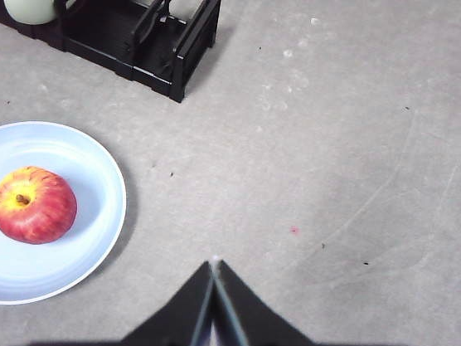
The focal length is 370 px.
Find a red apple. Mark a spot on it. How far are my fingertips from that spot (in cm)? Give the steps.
Where the fingertips would meet: at (215, 270), depth ≈ 13.4 cm
Red apple: at (32, 201), depth ≈ 33.7 cm
Forward = object depth − fingertip depth = 33.7 − 13.4 = 20.3 cm
Right of the fingertips ≈ -16.4 cm
Down from the fingertips ≈ -2.3 cm
Straight-line distance = √(forward² + right² + down²) = √(20.3² + (-16.4)² + (-2.3)²) = 26.2 cm
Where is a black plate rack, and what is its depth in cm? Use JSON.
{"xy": [154, 49], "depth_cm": 50.2}
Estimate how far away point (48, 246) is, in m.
0.394
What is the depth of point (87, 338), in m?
0.366
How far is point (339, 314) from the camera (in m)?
0.408
